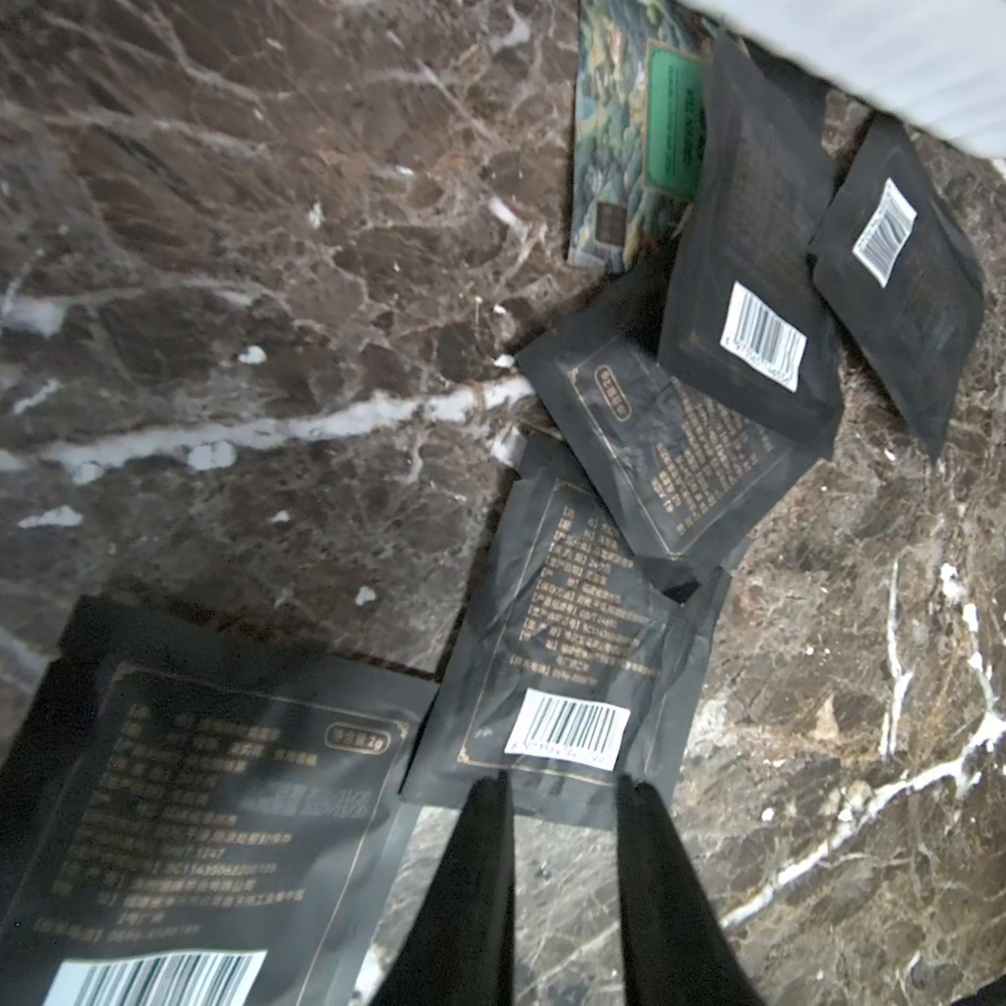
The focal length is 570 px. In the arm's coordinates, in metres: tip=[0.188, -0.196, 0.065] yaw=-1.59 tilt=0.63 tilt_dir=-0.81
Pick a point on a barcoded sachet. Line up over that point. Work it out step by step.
Barcoded sachet: at (573, 663)
Spot straight below the gripper: (488, 700)
Error right in the image ≈ 0.024 m
Error up in the image ≈ 0.004 m
Image right, in the arm's axes = (cos(yaw), sin(yaw)) = (cos(-1.59), sin(-1.59)) = (-0.019, -1.000)
Image up, in the arm's axes = (-sin(yaw), cos(yaw)) = (1.000, -0.019)
Move = error right × image right + error up × image up = 0.024 × (-0.019, -1.000) + 0.004 × (1.000, -0.019) = (0.004, -0.024) m
New position = tip + move = (0.188, -0.196) + (0.004, -0.024) = (0.192, -0.220) m
Distance to move = √(0.004² + (-0.024)²) = 0.024 m
Lined up before the move (within 0.02 m)? 0.024 ≥ 0.02, so no
